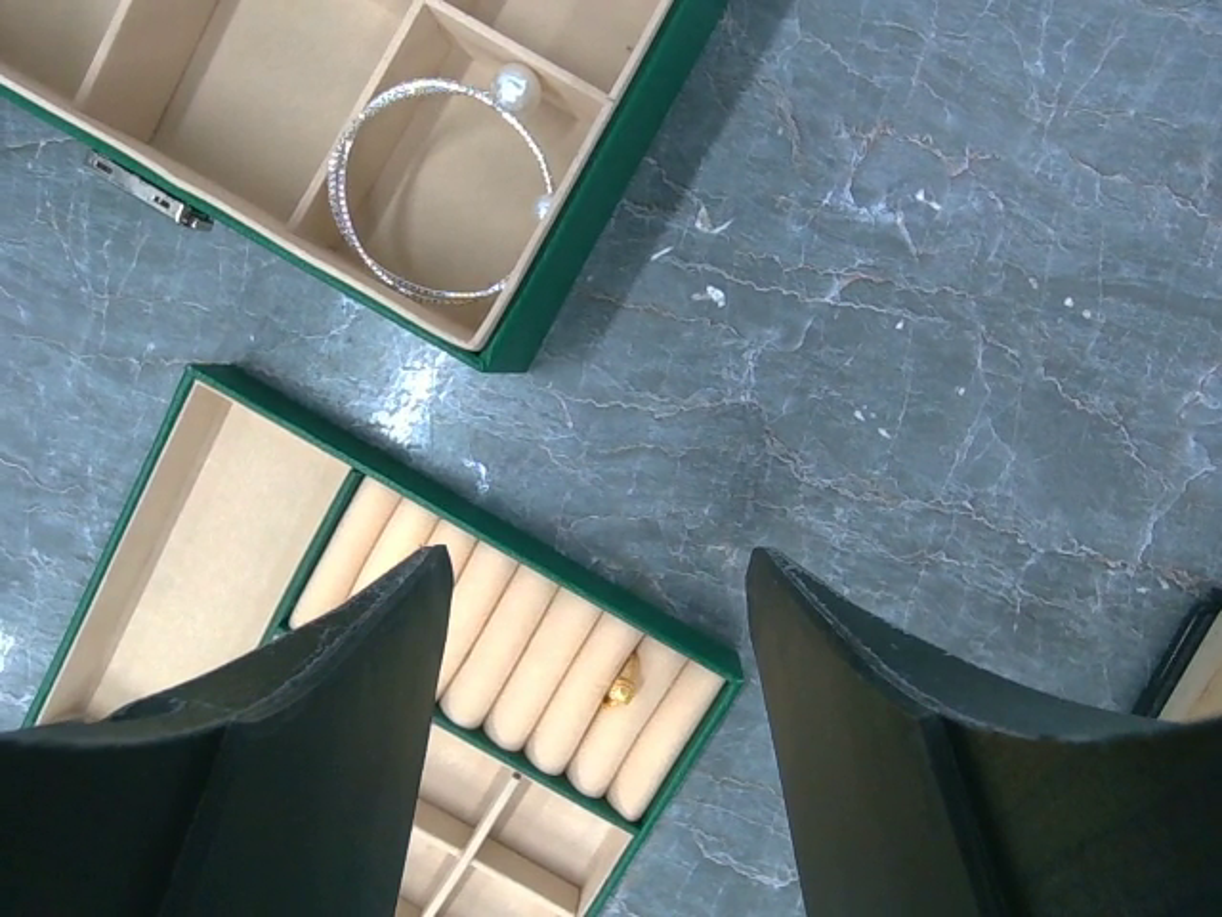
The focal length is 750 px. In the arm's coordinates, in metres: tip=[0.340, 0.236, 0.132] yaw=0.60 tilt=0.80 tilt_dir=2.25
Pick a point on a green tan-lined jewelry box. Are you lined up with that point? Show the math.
Green tan-lined jewelry box: pixel (575, 214)
Spot straight below the gripper: (628, 495)
Error right in the picture ≈ -0.011 m
Error up in the picture ≈ 0.085 m
Picture right, in the arm's axes = (cos(yaw), sin(yaw)) = (cos(0.60), sin(0.60)) = (0.825, 0.565)
Picture up, in the arm's axes = (-sin(yaw), cos(yaw)) = (-0.565, 0.825)
Move = error right * picture right + error up * picture up = -0.011 * (0.825, 0.565) + 0.085 * (-0.565, 0.825) = (-0.057, 0.064) m
Target = tip + move = (0.340, 0.236) + (-0.057, 0.064) = (0.283, 0.300) m
Length of the move = sqrt((-0.057)^2 + 0.064^2) = 0.086 m
Lined up (within 0.02 m)? 0.086 >= 0.02, so no
